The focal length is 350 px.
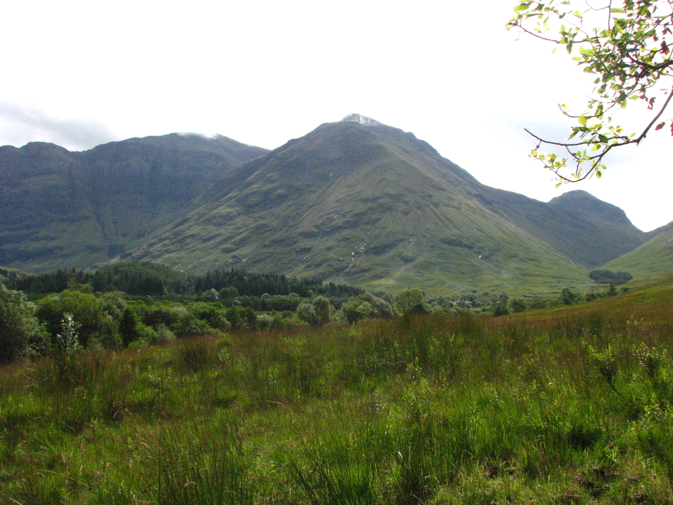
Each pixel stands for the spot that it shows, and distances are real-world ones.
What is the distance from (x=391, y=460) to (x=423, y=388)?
4.49ft

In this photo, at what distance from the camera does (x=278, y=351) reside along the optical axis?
9805 millimetres

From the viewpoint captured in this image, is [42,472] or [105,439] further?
[105,439]

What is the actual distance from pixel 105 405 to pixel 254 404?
2655 mm

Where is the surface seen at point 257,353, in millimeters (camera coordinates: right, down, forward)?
(-2141, 2746, 9680)

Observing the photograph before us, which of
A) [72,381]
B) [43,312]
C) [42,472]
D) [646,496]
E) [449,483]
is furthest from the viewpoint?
[43,312]

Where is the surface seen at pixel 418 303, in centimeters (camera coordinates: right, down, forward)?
(716, 441, 3094)

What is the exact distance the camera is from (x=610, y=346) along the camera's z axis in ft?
16.9

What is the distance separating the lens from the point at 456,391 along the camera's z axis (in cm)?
531

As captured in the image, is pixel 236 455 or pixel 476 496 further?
pixel 236 455

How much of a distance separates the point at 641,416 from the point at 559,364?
266cm

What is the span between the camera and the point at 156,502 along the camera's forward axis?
9.46 feet

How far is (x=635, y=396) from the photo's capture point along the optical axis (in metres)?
4.43

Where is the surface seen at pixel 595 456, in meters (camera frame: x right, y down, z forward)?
(2.41, 1.90, 3.31)

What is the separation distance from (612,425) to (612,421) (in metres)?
0.12

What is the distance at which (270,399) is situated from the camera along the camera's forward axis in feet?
21.0

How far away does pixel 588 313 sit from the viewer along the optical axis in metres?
13.2

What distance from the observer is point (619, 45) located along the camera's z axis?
4.59 m

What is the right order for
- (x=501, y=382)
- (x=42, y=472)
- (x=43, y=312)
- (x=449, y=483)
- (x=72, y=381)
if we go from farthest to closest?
(x=43, y=312) → (x=72, y=381) → (x=501, y=382) → (x=42, y=472) → (x=449, y=483)

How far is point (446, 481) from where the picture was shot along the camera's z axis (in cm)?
318

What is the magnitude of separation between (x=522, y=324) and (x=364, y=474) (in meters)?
10.3

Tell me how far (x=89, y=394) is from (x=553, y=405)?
747 cm

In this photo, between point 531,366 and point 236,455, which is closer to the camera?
point 236,455
